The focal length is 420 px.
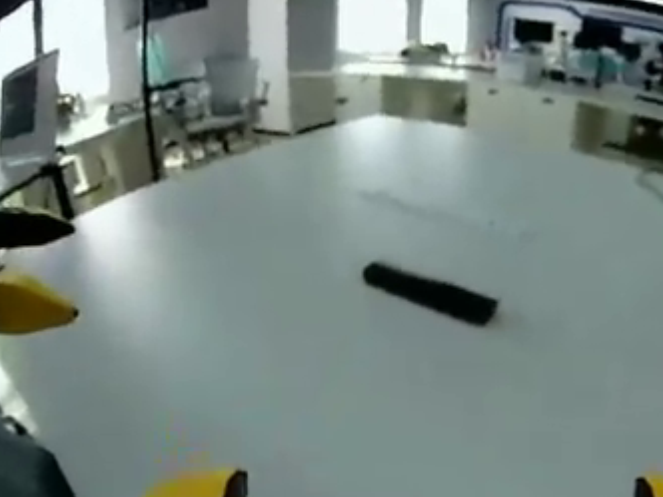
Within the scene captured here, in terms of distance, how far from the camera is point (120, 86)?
135.90 inches

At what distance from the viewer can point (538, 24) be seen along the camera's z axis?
4.493 metres

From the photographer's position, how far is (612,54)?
149.09 inches

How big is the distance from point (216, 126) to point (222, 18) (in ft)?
5.578

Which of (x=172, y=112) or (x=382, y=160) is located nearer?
(x=382, y=160)

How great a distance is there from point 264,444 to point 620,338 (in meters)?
0.339

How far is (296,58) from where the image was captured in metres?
3.855

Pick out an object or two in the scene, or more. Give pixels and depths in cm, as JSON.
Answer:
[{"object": "white tabletop", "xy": [454, 440], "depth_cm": 27.0}, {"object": "slim black rectangular remote control", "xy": [430, 294], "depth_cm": 41.9}]

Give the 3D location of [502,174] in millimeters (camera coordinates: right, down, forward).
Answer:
(327, -148, 767)

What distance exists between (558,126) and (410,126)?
1.700 meters

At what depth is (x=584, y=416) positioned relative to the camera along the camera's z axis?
0.264 m

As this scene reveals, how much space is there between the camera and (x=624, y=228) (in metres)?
0.541

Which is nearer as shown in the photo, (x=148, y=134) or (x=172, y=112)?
(x=148, y=134)

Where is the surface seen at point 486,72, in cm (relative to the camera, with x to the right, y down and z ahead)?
(122.2, -150.5, 316.1)

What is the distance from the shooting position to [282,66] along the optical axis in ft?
12.565

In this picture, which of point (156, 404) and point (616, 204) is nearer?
point (156, 404)

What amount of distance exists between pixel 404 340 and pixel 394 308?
50mm

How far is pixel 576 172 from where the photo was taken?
0.778m
